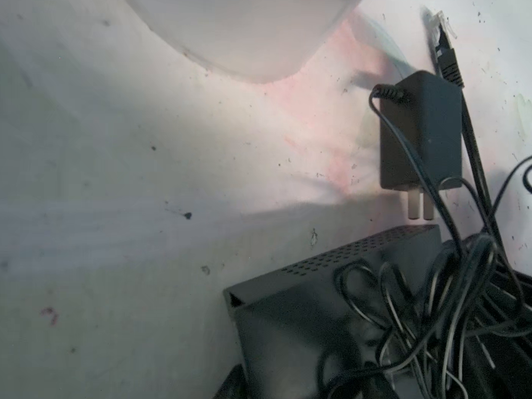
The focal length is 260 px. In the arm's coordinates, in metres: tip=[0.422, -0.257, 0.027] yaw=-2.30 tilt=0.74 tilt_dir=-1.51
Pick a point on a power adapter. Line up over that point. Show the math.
Power adapter: pixel (418, 131)
Where the gripper would land: (301, 374)
Error right in the picture ≈ 0.057 m
Error up in the picture ≈ 0.091 m
Picture right, in the arm's axes = (cos(yaw), sin(yaw)) = (cos(-2.30), sin(-2.30)) = (-0.666, -0.746)
Picture up, in the arm's axes = (-sin(yaw), cos(yaw)) = (0.746, -0.666)
Move = error right · picture right + error up · picture up = 0.057 · (-0.666, -0.746) + 0.091 · (0.746, -0.666) = (0.030, -0.103) m
Goal = tip + move = (0.422, -0.257) + (0.030, -0.103) = (0.452, -0.360) m
Distance to move = √(0.030² + (-0.103)²) = 0.107 m
Already lined up (within 0.02 m)? 0.107 ≥ 0.02, so no
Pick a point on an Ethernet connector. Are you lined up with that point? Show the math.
Ethernet connector: pixel (444, 32)
Where the gripper would land: (301, 374)
Error right in the picture ≈ 0.107 m
Error up in the picture ≈ 0.164 m
Picture right, in the arm's axes = (cos(yaw), sin(yaw)) = (cos(-2.30), sin(-2.30)) = (-0.666, -0.746)
Picture up, in the arm's axes = (-sin(yaw), cos(yaw)) = (0.746, -0.666)
Move = error right · picture right + error up · picture up = 0.107 · (-0.666, -0.746) + 0.164 · (0.746, -0.666) = (0.051, -0.189) m
Goal = tip + move = (0.422, -0.257) + (0.051, -0.189) = (0.473, -0.446) m
Distance to move = √(0.051² + (-0.189)²) = 0.196 m
Lined up (within 0.02 m)? 0.196 ≥ 0.02, so no
